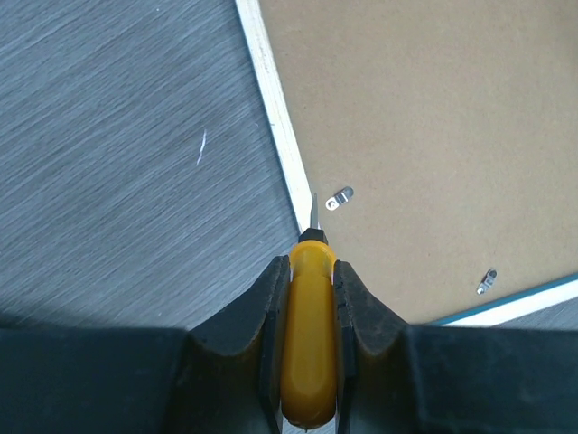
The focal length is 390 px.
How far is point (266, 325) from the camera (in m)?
0.084
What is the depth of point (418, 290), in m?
0.315
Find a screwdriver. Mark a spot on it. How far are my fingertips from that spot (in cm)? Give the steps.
Where the fingertips would meet: pixel (309, 266), depth ≈ 14.9 cm
Screwdriver: pixel (317, 316), depth ≈ 8.9 cm
Ahead = object depth − fingertip depth = 8.9 − 14.9 = -6.0 cm
Right of the fingertips ≈ 0.3 cm
Down from the fingertips ≈ 0.4 cm
Distance = √(ahead² + right² + down²) = √((-6.0)² + 0.3² + 0.4²) = 6.0 cm
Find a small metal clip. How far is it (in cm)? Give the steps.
Location: (343, 194)
Edges: (326, 207), (352, 190)
Size in pixels = √((352 − 326)² + (207 − 190)²) = 31 px
Real size ≈ 2.4 cm
Distance from the camera = focal length × real size / size in pixels = 390 × 2.4 / 31 = 30.2 cm
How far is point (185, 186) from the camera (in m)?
0.280
